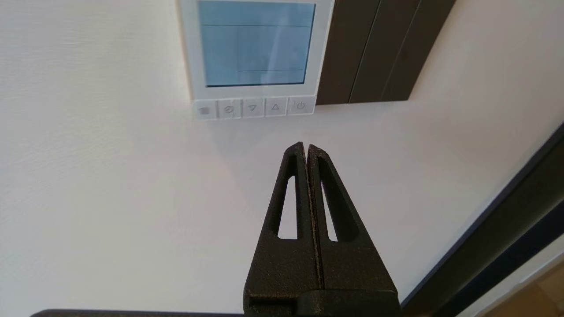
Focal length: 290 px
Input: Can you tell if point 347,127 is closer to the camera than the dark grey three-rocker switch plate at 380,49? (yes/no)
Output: No
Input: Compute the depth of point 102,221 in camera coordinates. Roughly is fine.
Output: Approx. 0.26 m
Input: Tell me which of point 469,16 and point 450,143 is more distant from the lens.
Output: Point 450,143
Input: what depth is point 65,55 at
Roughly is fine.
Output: Approx. 0.17 m
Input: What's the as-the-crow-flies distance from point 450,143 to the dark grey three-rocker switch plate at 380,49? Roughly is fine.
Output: Approx. 0.17 m
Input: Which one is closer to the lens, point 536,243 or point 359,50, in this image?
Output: Point 359,50
